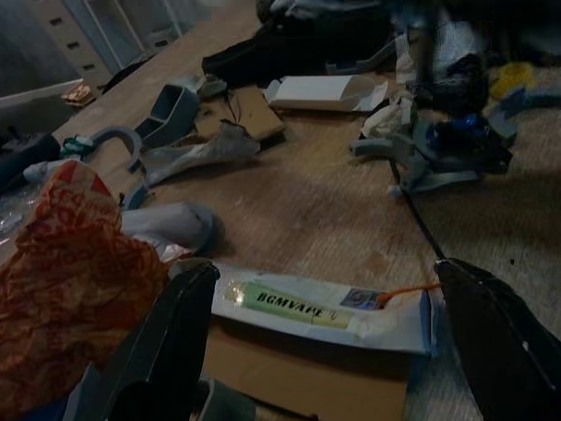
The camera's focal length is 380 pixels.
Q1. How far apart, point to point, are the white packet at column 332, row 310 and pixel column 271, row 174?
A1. About 6.5 in.

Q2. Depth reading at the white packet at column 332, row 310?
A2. About 7.3 in.

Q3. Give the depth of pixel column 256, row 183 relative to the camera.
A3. About 12.7 in.

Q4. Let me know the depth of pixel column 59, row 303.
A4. About 8.6 in.

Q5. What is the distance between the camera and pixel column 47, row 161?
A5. About 18.4 in.

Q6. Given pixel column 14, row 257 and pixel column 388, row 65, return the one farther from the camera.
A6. Pixel column 388, row 65.

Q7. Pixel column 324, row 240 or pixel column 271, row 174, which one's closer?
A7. Pixel column 324, row 240.

